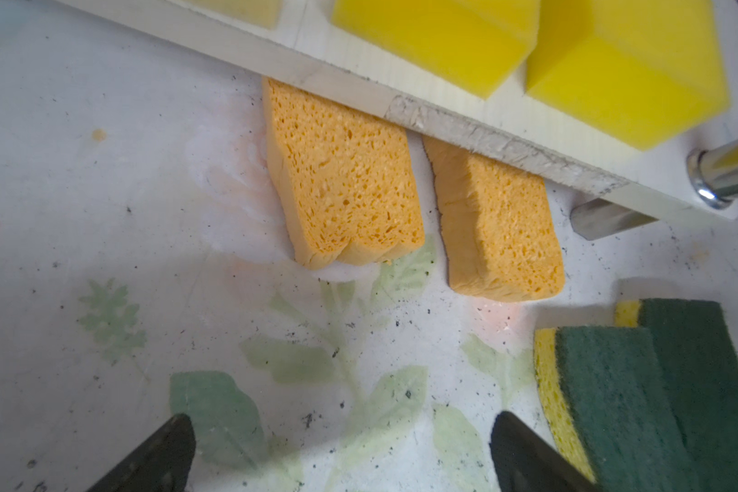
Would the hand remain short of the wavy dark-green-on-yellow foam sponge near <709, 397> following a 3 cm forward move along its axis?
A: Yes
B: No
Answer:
A
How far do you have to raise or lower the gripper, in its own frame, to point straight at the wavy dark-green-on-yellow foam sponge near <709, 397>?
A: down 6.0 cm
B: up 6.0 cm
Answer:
A
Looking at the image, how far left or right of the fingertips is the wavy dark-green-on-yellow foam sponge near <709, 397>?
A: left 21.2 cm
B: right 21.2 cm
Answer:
B
